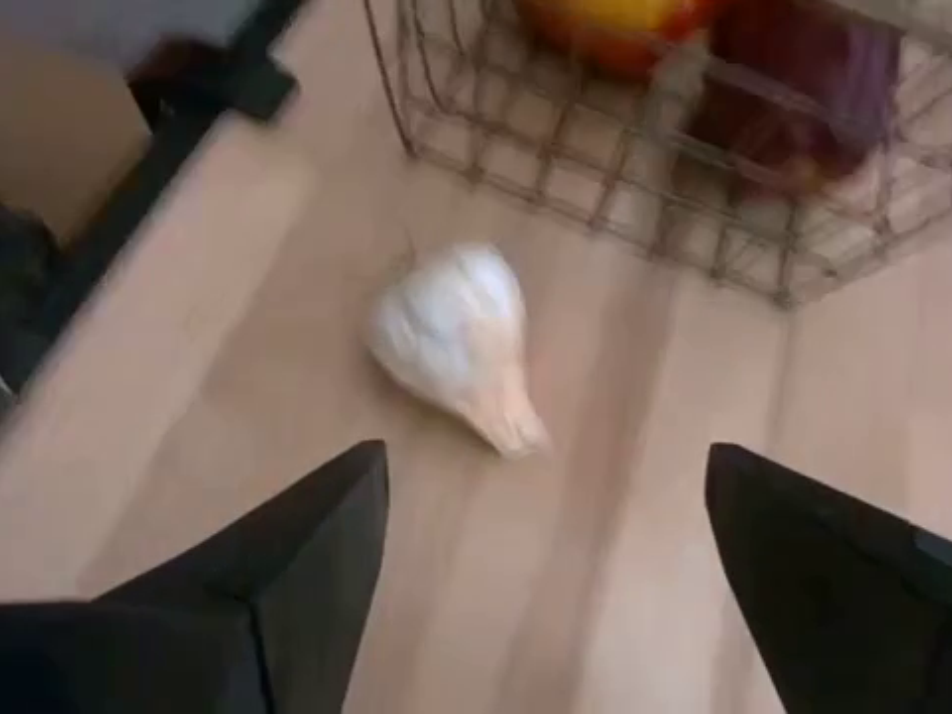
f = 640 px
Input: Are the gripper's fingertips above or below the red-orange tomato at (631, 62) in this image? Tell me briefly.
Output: In the image, the gripper's fingertips are below the red-orange tomato at (631, 62).
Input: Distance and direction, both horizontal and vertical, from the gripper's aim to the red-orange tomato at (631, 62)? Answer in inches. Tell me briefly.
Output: Shift it 1.8 inches to the right and 3.1 inches up.
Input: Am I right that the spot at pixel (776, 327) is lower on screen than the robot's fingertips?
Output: No.
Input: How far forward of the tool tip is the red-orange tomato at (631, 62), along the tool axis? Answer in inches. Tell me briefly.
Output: Estimated 7.4 inches.
